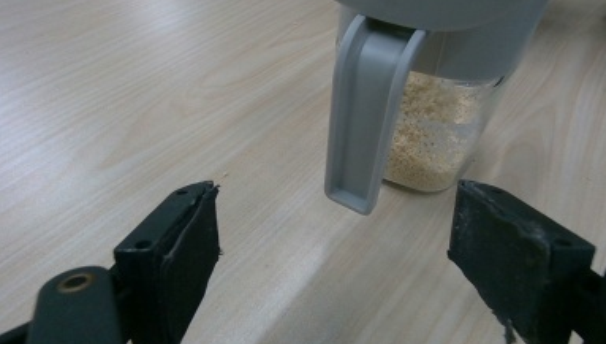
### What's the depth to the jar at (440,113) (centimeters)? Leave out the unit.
13.8

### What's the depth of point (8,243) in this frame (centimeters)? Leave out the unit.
16.4

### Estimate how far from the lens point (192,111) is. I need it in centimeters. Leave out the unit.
22.8

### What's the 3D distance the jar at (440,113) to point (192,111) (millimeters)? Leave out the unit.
158

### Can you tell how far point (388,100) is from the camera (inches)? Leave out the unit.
4.3

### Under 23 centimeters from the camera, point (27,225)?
Yes.

